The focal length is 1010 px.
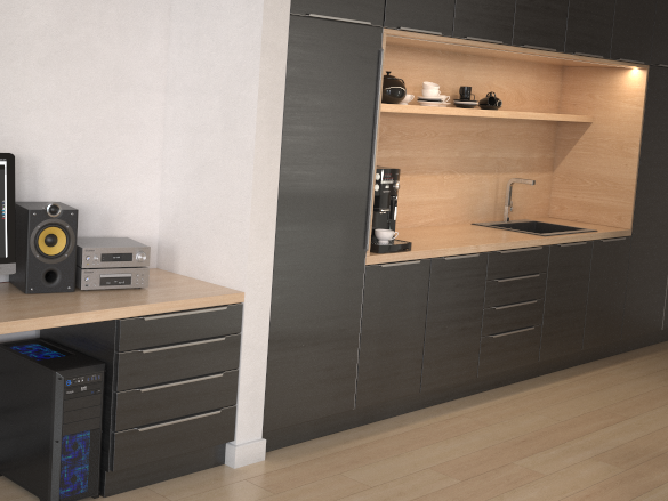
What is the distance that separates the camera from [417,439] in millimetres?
4830

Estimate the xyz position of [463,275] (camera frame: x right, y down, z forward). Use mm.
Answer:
(667, 128, 5316)

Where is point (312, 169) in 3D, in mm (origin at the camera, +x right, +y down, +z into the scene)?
(-94, -350, 4356)

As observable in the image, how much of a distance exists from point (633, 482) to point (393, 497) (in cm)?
113

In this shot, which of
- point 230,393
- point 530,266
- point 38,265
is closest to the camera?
point 38,265

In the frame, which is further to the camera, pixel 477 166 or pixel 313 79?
pixel 477 166

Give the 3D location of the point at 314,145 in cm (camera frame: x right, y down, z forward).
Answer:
(-8, -45, 434)

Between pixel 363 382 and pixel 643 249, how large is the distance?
2795 mm

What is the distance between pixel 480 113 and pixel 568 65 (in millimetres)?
1268

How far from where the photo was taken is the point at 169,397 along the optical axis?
13.0ft

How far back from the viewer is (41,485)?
373 cm

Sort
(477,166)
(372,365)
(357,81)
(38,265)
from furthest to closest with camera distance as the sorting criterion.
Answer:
(477,166), (372,365), (357,81), (38,265)

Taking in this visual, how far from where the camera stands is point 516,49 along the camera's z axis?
5367mm

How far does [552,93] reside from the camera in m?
6.81

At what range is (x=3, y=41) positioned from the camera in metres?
3.83

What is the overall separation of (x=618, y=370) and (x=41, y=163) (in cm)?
396

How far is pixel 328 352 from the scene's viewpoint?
462 cm

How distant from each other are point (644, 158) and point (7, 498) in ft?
15.0

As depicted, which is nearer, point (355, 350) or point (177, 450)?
point (177, 450)

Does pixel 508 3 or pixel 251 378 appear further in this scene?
pixel 508 3

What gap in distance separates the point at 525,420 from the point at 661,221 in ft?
7.64

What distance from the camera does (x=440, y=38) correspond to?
192 inches

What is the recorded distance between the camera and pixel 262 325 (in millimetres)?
4274
